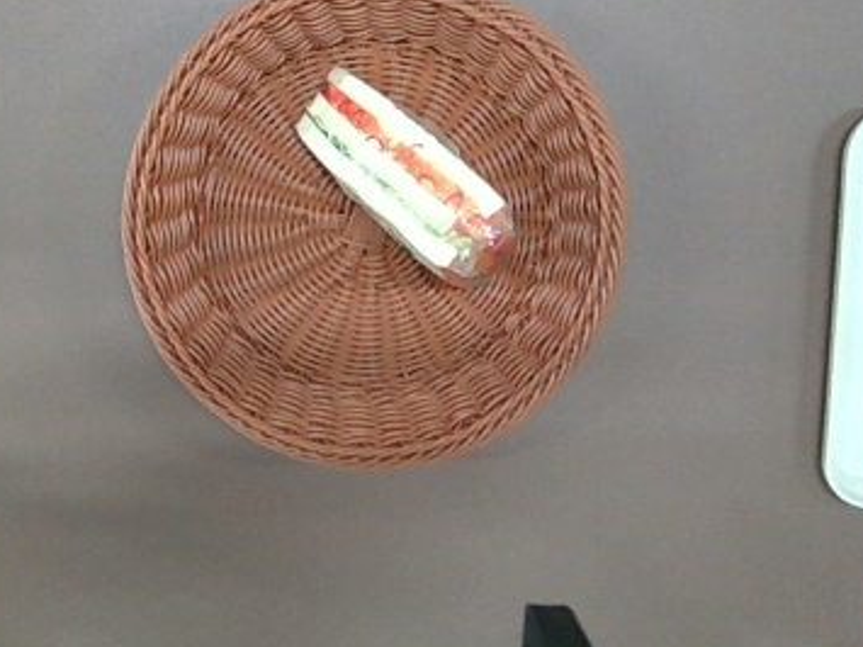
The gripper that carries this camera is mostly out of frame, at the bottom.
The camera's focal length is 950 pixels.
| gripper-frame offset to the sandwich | right by 5.7 cm; up by 6.8 cm; forward by 35.0 cm |
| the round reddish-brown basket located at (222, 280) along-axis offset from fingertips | 44.5 cm |
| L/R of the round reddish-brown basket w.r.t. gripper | left |
